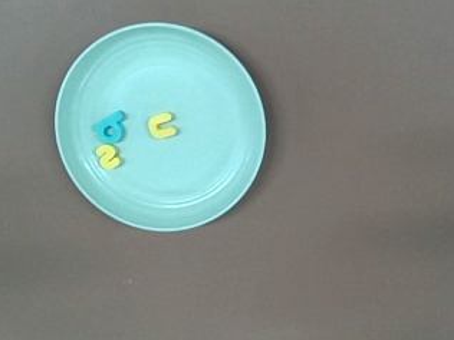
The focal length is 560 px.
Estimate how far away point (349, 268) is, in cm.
58.0
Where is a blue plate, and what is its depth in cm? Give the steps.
Location: (175, 181)
Endpoints: (55, 126), (265, 126)
Size in the image = 265 - 55 = 210 px
Actual size ≈ 19.8 cm
Depth = focal length × actual size / size in the image = 560 × 19.8 / 210 = 52.8 cm
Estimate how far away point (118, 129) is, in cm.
53.7
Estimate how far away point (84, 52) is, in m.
0.502
